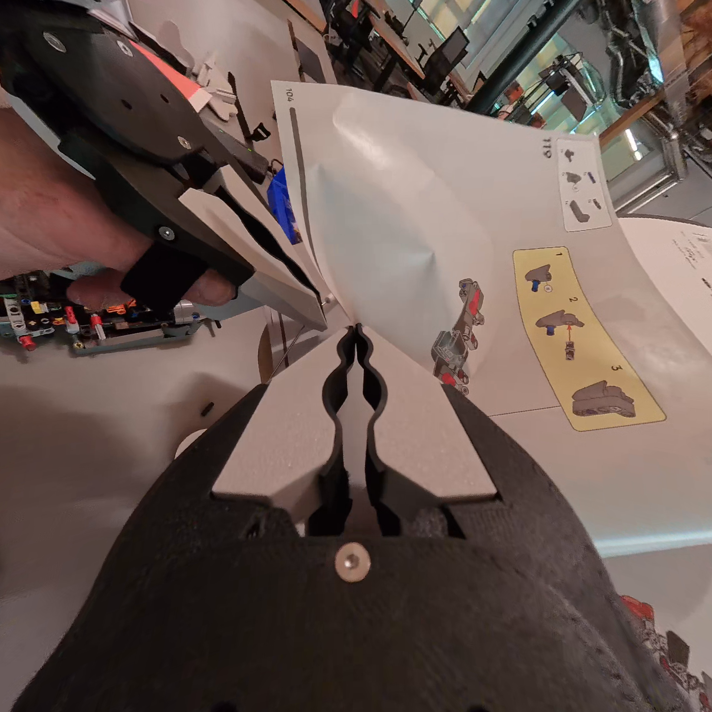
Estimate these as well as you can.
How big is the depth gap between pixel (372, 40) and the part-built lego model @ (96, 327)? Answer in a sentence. Pixel (372, 40) is farther by 133.3 inches.
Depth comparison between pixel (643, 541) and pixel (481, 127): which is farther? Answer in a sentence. Pixel (481, 127) sits farther back.
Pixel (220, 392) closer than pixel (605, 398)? no
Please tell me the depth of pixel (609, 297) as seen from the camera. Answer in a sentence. It's 6.5 inches away.
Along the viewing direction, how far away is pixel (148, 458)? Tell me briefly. 11.0 inches, roughly.
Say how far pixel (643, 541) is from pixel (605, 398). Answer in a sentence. It comes to 2.3 inches.
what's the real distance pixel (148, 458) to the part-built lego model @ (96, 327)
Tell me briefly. Roughly 5.1 inches in a straight line.
